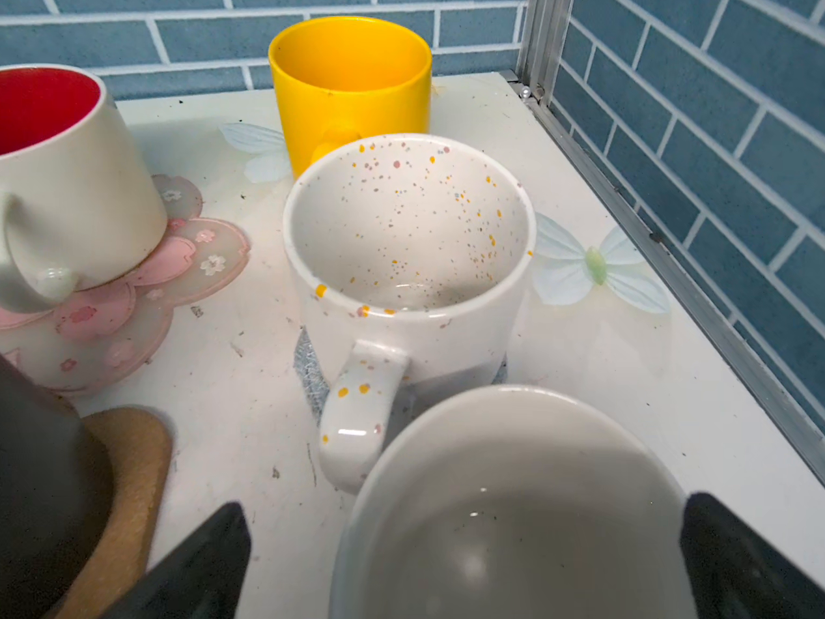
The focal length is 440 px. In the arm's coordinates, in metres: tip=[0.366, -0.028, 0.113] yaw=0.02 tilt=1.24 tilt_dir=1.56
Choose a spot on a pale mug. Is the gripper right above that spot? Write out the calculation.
Pale mug: at (508, 591)
Where the gripper would land: (438, 603)
Error right in the picture ≈ 0.027 m
Error up in the picture ≈ 0.004 m
Picture right, in the arm's axes = (cos(yaw), sin(yaw)) = (cos(0.02), sin(0.02)) = (1.000, 0.020)
Picture up, in the arm's axes = (-sin(yaw), cos(yaw)) = (-0.020, 1.000)
Move = error right × picture right + error up × picture up = 0.027 × (1.000, 0.020) + 0.004 × (-0.020, 1.000) = (0.027, 0.005) m
Target = tip + move = (0.366, -0.028) + (0.027, 0.005) = (0.393, -0.023) m
Distance to move = √(0.027² + 0.005²) = 0.027 m
Lined up (within 0.02 m)? 0.027 ≥ 0.02, so no
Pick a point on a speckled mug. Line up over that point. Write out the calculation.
Speckled mug: at (410, 240)
Where the gripper would land: (438, 603)
Error right in the picture ≈ -0.020 m
Error up in the picture ≈ 0.134 m
Picture right, in the arm's axes = (cos(yaw), sin(yaw)) = (cos(0.02), sin(0.02)) = (1.000, 0.020)
Picture up, in the arm's axes = (-sin(yaw), cos(yaw)) = (-0.020, 1.000)
Move = error right × picture right + error up × picture up = -0.020 × (1.000, 0.020) + 0.134 × (-0.020, 1.000) = (-0.023, 0.134) m
Target = tip + move = (0.366, -0.028) + (-0.023, 0.134) = (0.343, 0.106) m
Distance to move = √((-0.023)² + 0.134²) = 0.136 m
Lined up before the move (within 0.02 m)? 0.136 ≥ 0.02, so no
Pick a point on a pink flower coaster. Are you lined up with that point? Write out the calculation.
Pink flower coaster: at (123, 307)
Where the gripper would land: (438, 603)
Error right in the picture ≈ -0.174 m
Error up in the picture ≈ 0.118 m
Picture right, in the arm's axes = (cos(yaw), sin(yaw)) = (cos(0.02), sin(0.02)) = (1.000, 0.020)
Picture up, in the arm's axes = (-sin(yaw), cos(yaw)) = (-0.020, 1.000)
Move = error right × picture right + error up × picture up = -0.174 × (1.000, 0.020) + 0.118 × (-0.020, 1.000) = (-0.176, 0.115) m
Target = tip + move = (0.366, -0.028) + (-0.176, 0.115) = (0.190, 0.087) m
Distance to move = √((-0.176)² + 0.115²) = 0.210 m
Lined up (within 0.02 m)? 0.210 ≥ 0.02, so no
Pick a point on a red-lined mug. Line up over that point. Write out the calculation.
Red-lined mug: at (21, 178)
Where the gripper would land: (438, 603)
Error right in the picture ≈ -0.186 m
Error up in the picture ≈ 0.125 m
Picture right, in the arm's axes = (cos(yaw), sin(yaw)) = (cos(0.02), sin(0.02)) = (1.000, 0.020)
Picture up, in the arm's axes = (-sin(yaw), cos(yaw)) = (-0.020, 1.000)
Move = error right × picture right + error up × picture up = -0.186 × (1.000, 0.020) + 0.125 × (-0.020, 1.000) = (-0.189, 0.121) m
Target = tip + move = (0.366, -0.028) + (-0.189, 0.121) = (0.177, 0.093) m
Distance to move = √((-0.189)² + 0.121²) = 0.224 m
Lined up before the move (within 0.02 m)? 0.224 ≥ 0.02, so no
